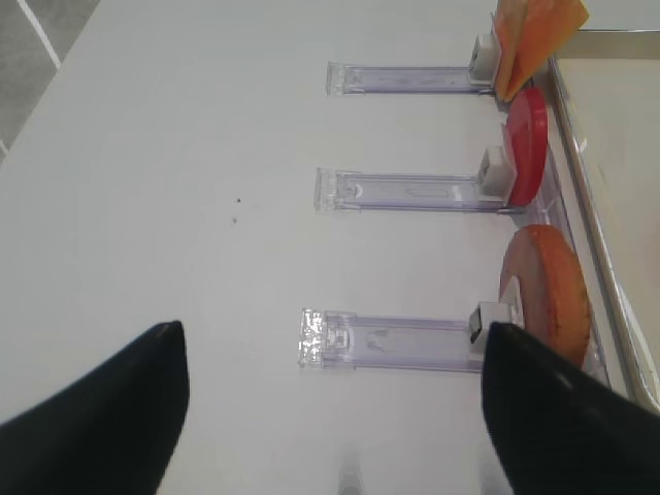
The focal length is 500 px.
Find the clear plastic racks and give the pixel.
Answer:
(392,340)

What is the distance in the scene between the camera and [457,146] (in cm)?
42.7

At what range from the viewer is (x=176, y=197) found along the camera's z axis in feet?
1.34

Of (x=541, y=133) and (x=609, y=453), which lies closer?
(x=609, y=453)

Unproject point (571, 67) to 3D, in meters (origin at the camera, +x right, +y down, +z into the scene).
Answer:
(0.227, -0.148, 0.480)

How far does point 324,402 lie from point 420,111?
0.884 ft

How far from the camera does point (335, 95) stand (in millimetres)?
472

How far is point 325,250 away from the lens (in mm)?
372

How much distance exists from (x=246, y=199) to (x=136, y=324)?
12.4 cm

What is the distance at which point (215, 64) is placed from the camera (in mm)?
508

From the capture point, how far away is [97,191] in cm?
41.5

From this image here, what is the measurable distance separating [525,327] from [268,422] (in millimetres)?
157

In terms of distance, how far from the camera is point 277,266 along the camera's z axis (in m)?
0.36

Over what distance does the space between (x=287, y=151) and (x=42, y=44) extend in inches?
12.77

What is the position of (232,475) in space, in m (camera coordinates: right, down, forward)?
(-0.055, 0.141, 0.286)

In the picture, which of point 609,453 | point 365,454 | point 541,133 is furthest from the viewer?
point 541,133

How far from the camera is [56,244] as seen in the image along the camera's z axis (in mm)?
385

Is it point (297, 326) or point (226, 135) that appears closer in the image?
point (297, 326)
